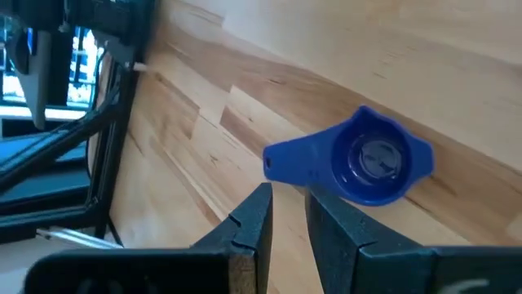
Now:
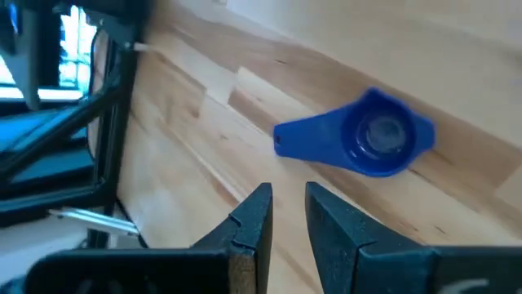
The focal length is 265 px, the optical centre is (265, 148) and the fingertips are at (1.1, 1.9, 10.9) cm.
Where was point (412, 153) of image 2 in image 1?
[408, 179]
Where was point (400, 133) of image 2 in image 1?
[395, 157]
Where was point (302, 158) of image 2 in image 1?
[291, 182]
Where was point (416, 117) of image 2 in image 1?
[411, 138]
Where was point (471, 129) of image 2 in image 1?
[474, 154]
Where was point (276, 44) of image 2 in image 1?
[270, 63]
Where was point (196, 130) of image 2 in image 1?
[189, 150]
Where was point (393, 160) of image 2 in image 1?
[387, 187]
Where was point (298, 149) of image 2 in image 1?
[287, 171]
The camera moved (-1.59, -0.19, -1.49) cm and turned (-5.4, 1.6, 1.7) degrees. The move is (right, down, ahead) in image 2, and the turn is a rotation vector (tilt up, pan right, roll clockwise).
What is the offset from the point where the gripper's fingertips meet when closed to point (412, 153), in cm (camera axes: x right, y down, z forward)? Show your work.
Match in image 1: (408, 179)
Lens distortion: small
Without the rotation = (408, 179) rotated by (5.4, -1.6, -1.7) degrees = (398, 150)
Shift in x = 398 - 412 = -14 px
Pixels from centre = 398 - 265 = 133 px
Depth = (focal length · move right - pixels from centre · move ahead) / shift = (265 · (-1.59) - 133 · (-1.49)) / (-14) = (-421.35 - (-198.17)) / (-14) = -223.18 / (-14) = 15.9 cm
Right of the camera = (x - centre x) · depth / focal length = (412 - 265) · 15.9 / 265 = 8.8 cm
Down from the camera = (y - centre y) · depth / focal length = (153 - 148) · 15.9 / 265 = 0.3 cm
From the fingertips = (right, down, depth) - fingertips = (8.8, 0.3, 15.9) - (1.1, 1.9, 10.9) = (7.7, -1.6, 5.0) cm
Is that point where the fingertips would close? no
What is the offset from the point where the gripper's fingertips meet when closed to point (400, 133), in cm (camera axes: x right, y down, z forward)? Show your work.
Match in image 1: (395, 157)
Lens distortion: small
Without the rotation = (395, 157) rotated by (5.4, -1.6, -1.7) degrees = (386, 128)
Shift in x = 386 - 400 = -14 px
Pixels from centre = 386 - 265 = 121 px
Depth = (focal length · move right - pixels from centre · move ahead) / shift = (265 · (-1.59) - 121 · (-1.49)) / (-14) = (-421.35 - (-180.29)) / (-14) = -241.06 / (-14) = 17.2 cm
Right of the camera = (x - centre x) · depth / focal length = (400 - 265) · 17.2 / 265 = 8.8 cm
Down from the camera = (y - centre y) · depth / focal length = (133 - 148) · 17.2 / 265 = -1.0 cm
From the fingertips = (right, down, depth) - fingertips = (8.8, -1.0, 17.2) - (1.1, 1.9, 10.9) = (7.7, -2.9, 6.3) cm
Is that point where the fingertips would close? no
